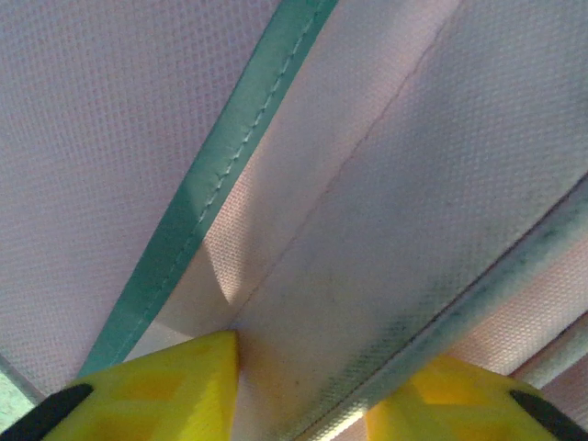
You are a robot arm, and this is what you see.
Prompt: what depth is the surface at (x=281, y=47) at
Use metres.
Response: The depth is 0.071 metres.

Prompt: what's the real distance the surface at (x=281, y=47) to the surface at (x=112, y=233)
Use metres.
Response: ~0.060 metres

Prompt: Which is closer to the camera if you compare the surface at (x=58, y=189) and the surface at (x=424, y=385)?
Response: The surface at (x=424, y=385), by the look of it.

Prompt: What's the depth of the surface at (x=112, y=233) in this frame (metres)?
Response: Around 0.089 metres.

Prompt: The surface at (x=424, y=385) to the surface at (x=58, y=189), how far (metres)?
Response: About 0.097 metres apart.

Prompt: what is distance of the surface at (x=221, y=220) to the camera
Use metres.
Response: It's roughly 0.087 metres from the lens.

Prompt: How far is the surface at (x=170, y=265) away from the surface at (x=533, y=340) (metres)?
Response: I get 0.083 metres.

